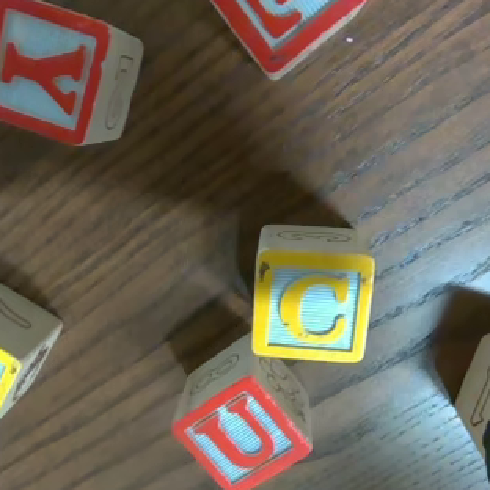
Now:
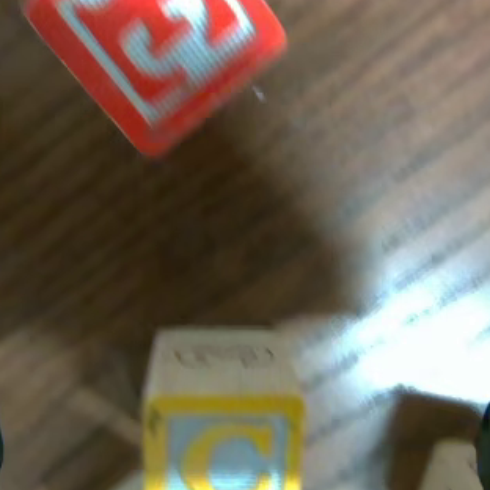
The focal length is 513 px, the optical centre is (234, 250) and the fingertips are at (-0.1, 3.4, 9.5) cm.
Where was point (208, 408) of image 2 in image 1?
[302, 262]
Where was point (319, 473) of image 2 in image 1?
[382, 350]
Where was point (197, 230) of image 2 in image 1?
[297, 143]
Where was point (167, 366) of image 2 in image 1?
[271, 239]
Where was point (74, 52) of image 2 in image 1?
out of view
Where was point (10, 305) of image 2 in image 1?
[154, 199]
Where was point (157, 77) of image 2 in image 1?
[280, 18]
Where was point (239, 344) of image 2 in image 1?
[324, 233]
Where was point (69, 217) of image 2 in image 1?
[201, 133]
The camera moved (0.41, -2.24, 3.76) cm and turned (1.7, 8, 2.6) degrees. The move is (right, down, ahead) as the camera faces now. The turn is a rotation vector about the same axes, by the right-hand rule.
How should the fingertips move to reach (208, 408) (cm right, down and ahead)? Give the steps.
In image 1: (302, 262)
Lens distortion: small
With the camera's turn undone = (302, 262) rotated by (-1.7, -8, -2.6) degrees = (231, 276)
Shift in y = 276 - 408 = -132 px
Pixels from centre = 276 - 250 = 26 px
Depth = (focal length * move down - pixels from centre * move ahead) / shift = (513 * (-2.24) - 26 * 3.76) / (-132) = (-1149.12 - 97.76) / (-132) = -1246.88 / (-132) = 9.4 cm
Right of the camera = (x - centre x) * depth / focal length = (208 - 234) * 9.4 / 513 = -0.5 cm
Down from the camera = (y - centre y) * depth / focal length = (408 - 250) * 9.4 / 513 = 2.9 cm
From the fingertips = (right, down, depth) - fingertips = (-0.5, 2.9, 9.4) - (-0.1, 3.4, 9.5) = (-0.4, -0.5, -0.1) cm
Between the fingers? yes
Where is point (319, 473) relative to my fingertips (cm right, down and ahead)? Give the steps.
In image 1: (382, 350)
Lens distortion: small
With the camera's turn undone = (382, 350) rotated by (-1.7, -8, -2.6) degrees = (312, 358)
Shift in y = 358 - 473 = -115 px
Pixels from centre = 358 - 250 = 108 px
Depth = (focal length * move down - pixels from centre * move ahead) / shift = (513 * (-2.24) - 108 * 3.76) / (-115) = (-1149.12 - 406.08) / (-115) = -1555.2 / (-115) = 13.5 cm
Right of the camera = (x - centre x) * depth / focal length = (319 - 234) * 13.5 / 513 = 2.2 cm
Down from the camera = (y - centre y) * depth / focal length = (473 - 250) * 13.5 / 513 = 5.9 cm
From the fingertips = (right, down, depth) - fingertips = (2.2, 5.9, 13.5) - (-0.1, 3.4, 9.5) = (2.3, 2.5, 4.0) cm
Between the fingers? no
